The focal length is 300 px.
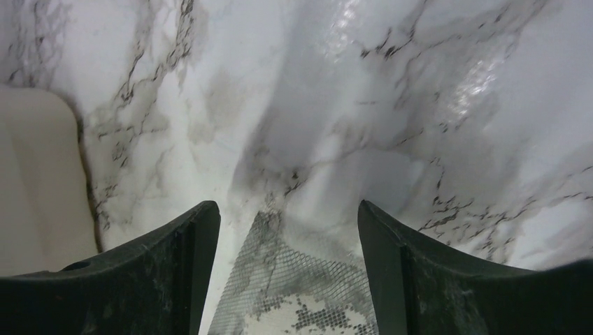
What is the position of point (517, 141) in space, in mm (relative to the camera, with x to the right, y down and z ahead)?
(90, -12, 123)

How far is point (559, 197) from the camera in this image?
12.7 cm

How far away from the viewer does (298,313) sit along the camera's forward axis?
0.615 feet

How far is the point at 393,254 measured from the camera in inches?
3.64

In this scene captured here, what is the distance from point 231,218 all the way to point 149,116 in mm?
71

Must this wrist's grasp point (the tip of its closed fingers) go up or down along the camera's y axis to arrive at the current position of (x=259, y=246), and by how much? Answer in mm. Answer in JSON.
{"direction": "down", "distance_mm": 26}

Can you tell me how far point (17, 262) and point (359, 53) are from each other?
0.19m

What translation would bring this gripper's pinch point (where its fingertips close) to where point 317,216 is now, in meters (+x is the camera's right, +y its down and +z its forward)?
(0.015, 0.006, 0.010)

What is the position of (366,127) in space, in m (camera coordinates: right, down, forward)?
(0.031, -0.019, 0.137)

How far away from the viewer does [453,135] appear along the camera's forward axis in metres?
0.13

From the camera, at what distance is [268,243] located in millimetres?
174

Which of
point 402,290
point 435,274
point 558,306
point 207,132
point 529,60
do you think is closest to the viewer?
point 558,306

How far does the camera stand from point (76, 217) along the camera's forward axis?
0.18 m

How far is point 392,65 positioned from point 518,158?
66 mm

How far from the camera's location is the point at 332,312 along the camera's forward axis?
180 millimetres

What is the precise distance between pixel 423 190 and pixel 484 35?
6.8 cm

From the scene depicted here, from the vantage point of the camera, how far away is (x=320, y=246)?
6.52 inches

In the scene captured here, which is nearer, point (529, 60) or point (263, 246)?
point (529, 60)

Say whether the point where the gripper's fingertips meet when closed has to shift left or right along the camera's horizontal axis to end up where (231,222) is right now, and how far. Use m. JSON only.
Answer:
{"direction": "left", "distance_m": 0.034}

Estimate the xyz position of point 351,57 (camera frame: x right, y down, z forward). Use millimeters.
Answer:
(22, -47, 128)

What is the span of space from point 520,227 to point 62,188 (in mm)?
235

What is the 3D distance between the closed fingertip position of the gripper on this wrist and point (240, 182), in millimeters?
32

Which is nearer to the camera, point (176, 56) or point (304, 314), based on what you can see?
point (176, 56)

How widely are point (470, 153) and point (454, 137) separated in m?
0.01

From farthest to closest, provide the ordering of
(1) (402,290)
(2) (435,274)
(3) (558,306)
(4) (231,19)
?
(4) (231,19)
(1) (402,290)
(2) (435,274)
(3) (558,306)

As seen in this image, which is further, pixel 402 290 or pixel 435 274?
pixel 402 290

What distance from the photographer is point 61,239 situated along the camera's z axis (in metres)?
0.17
